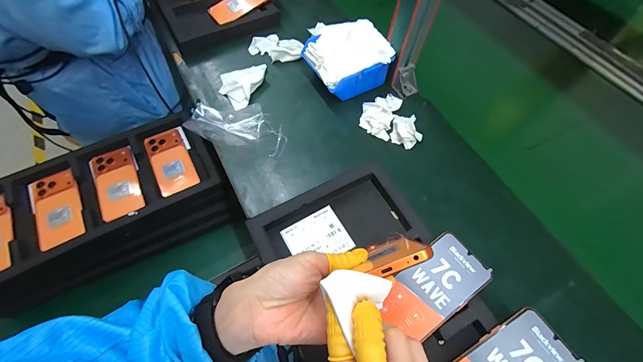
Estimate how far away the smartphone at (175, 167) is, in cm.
64.0
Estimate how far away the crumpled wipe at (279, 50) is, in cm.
62.3
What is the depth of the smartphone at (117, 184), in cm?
60.3
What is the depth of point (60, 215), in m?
0.561
